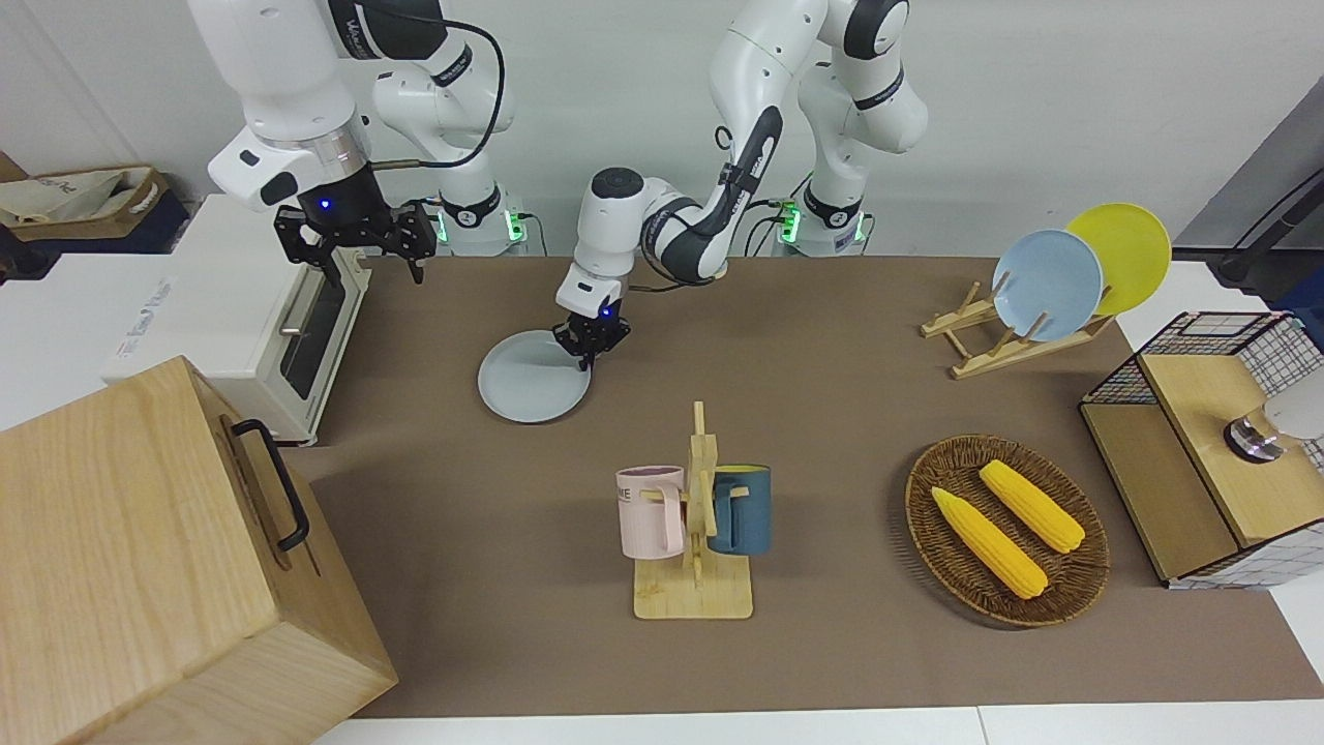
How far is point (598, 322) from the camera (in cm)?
97.1
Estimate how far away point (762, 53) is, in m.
0.811
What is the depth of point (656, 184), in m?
0.891
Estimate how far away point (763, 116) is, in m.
0.826
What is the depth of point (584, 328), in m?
1.004
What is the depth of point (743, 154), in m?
0.836
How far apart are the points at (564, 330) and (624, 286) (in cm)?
13.6
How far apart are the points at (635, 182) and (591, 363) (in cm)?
34.4
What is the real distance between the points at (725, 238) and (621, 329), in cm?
25.5
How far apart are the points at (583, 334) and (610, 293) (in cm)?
12.2
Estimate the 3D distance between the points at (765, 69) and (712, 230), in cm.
21.3
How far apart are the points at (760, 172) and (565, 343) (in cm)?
39.6
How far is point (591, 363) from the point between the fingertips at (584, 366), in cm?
2.1
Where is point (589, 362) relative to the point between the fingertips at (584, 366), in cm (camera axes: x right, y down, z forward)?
0.9, -0.7, -1.9
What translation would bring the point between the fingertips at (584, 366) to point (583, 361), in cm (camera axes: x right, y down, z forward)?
0.1, -0.9, -2.2
